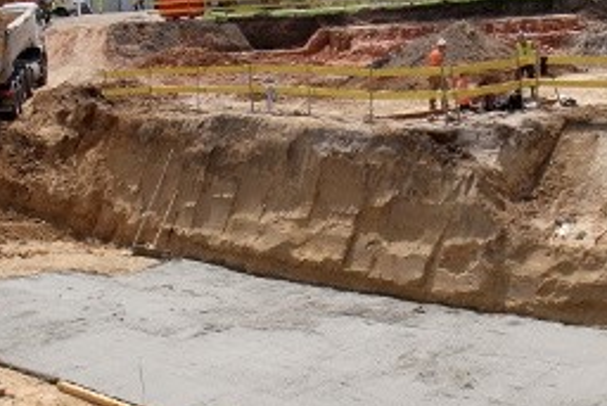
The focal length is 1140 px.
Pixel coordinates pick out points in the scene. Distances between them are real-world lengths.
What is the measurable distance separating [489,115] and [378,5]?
1822 centimetres

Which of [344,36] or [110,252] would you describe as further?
[344,36]

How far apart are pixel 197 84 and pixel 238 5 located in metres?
14.0

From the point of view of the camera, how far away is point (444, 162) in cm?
1688

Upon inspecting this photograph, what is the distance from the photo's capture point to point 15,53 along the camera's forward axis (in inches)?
937

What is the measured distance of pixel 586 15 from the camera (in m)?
31.9

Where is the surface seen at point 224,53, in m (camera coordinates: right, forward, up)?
(-2.30, 33.61, 4.36)

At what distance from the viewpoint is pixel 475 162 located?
54.6ft

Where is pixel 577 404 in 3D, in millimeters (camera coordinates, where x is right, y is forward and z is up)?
(2832, 11684, -2083)

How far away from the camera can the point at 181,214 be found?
65.6ft

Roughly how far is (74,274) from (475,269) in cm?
682

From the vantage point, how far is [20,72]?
80.7 feet

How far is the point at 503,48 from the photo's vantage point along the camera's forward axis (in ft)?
85.4

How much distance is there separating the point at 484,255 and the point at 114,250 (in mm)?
7621

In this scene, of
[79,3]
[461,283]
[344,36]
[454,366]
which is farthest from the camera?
[79,3]

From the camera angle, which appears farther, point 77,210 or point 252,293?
point 77,210

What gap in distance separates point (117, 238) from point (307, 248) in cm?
465

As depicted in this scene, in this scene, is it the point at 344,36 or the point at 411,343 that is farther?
the point at 344,36

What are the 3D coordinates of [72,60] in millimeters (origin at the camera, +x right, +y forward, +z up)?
(-6581, 33051, 4060)

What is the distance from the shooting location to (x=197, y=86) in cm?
2235

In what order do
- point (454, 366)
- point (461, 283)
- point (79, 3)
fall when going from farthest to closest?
point (79, 3) → point (461, 283) → point (454, 366)

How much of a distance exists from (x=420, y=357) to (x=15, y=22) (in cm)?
1377

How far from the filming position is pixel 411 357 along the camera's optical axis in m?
13.6
